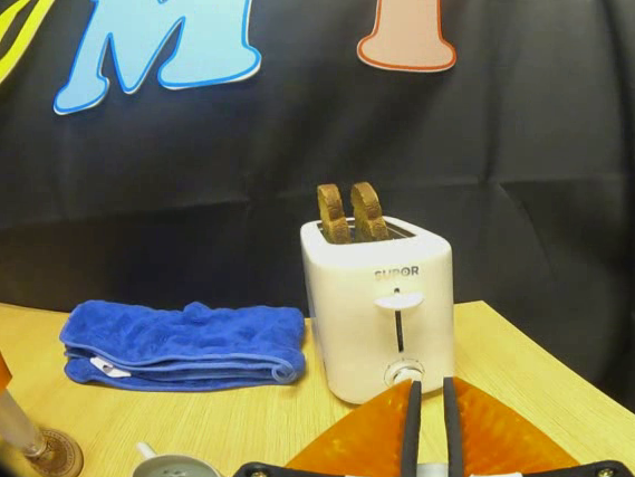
<question>dist the spot at pixel (161, 430) to the toaster @ (379, 321) in mm?</question>
<answer>240 mm</answer>
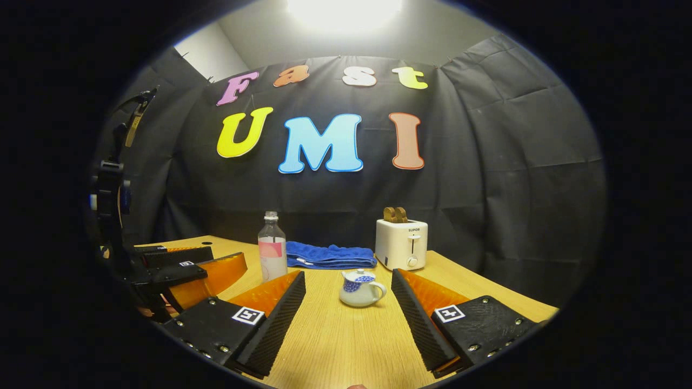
<question>dist the bottle @ (271, 247) to the small white teapot @ (361, 288) in mm?</question>
<answer>186 mm</answer>
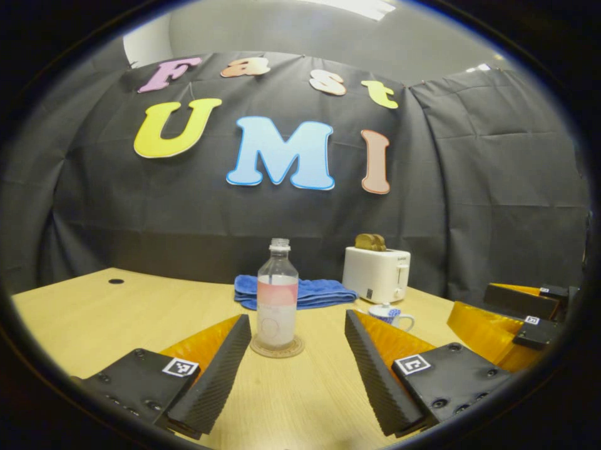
<question>dist the white toaster @ (377, 273) to the round coaster @ (277, 347) in mm?</question>
<answer>378 mm</answer>
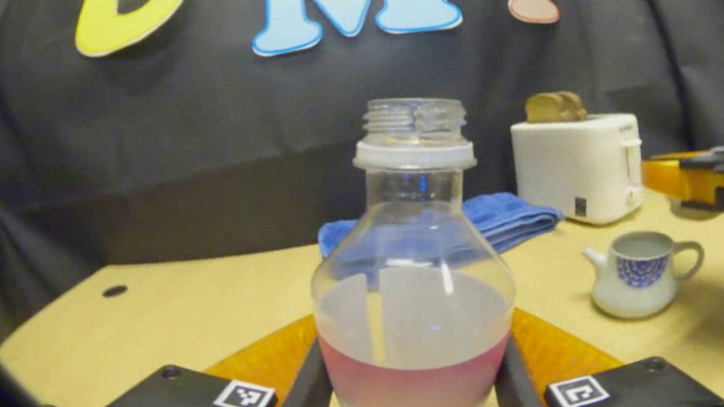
<question>dist the small white-and-blue teapot @ (640, 276) to the spot at pixel (237, 182) in mm?</question>
<answer>588 mm</answer>
